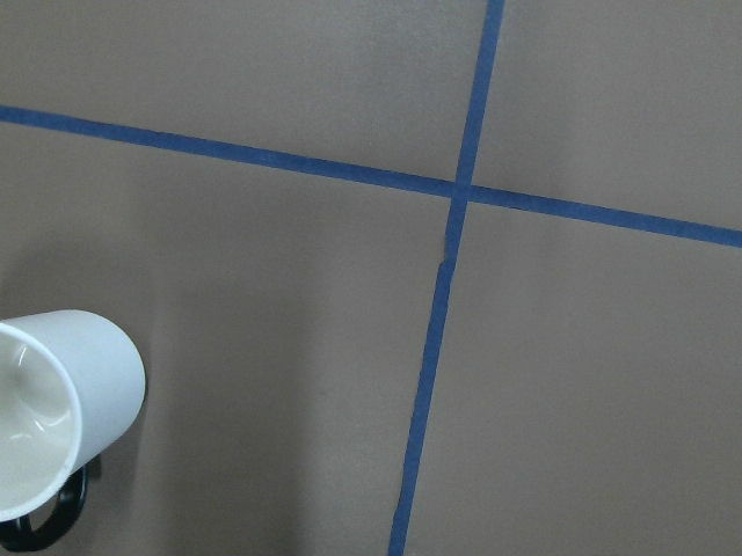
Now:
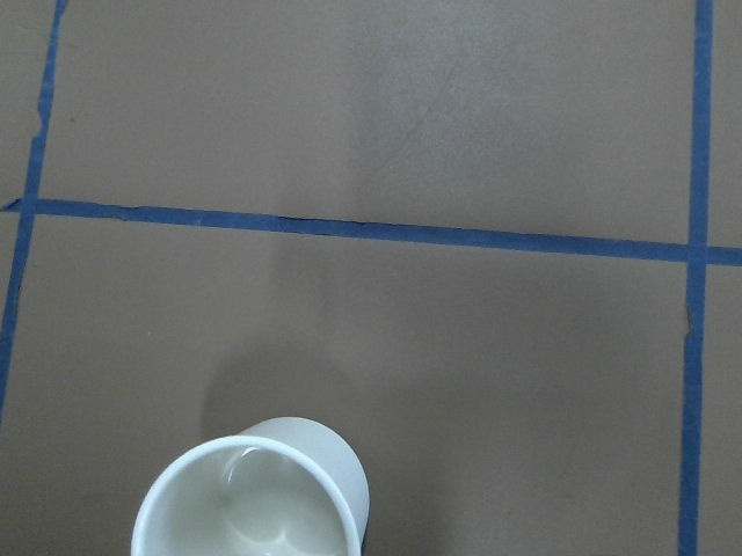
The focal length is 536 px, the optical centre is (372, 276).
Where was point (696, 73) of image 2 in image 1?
[486, 16]
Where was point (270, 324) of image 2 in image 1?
[65, 223]
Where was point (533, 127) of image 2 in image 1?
[329, 54]
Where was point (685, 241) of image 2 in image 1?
[452, 178]
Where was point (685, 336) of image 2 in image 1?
[439, 264]
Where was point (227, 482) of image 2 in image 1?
[19, 364]
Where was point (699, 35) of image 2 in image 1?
out of view
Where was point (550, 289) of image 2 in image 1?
[327, 211]
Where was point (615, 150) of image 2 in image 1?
[401, 84]
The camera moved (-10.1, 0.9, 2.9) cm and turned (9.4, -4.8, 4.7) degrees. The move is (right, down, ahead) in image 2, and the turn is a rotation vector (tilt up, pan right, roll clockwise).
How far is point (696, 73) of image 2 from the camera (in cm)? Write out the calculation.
Match in image 1: (486, 16)
Lens distortion: small
Without the rotation = (486, 16) rotated by (-9.4, 4.8, -4.7) degrees = (508, 104)
Shift in x = 508 - 696 = -188 px
Pixels from centre = 508 - 372 = 136 px
Depth = (focal length * move right - pixels from centre * move ahead) / shift = (536 * (-10.1) - 136 * 2.9) / (-188) = (-5413.6 - 394.4) / (-188) = -5808 / (-188) = 30.9 cm
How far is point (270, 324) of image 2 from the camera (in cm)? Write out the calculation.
Match in image 1: (65, 223)
Lens distortion: small
Without the rotation = (65, 223) rotated by (-9.4, 4.8, -4.7) degrees = (122, 334)
Shift in x = 122 - 270 = -148 px
Pixels from centre = 122 - 372 = -250 px
Depth = (focal length * move right - pixels from centre * move ahead) / shift = (536 * (-10.1) - (-250) * 2.9) / (-148) = (-5413.6 - (-725)) / (-148) = -4688.6 / (-148) = 31.7 cm
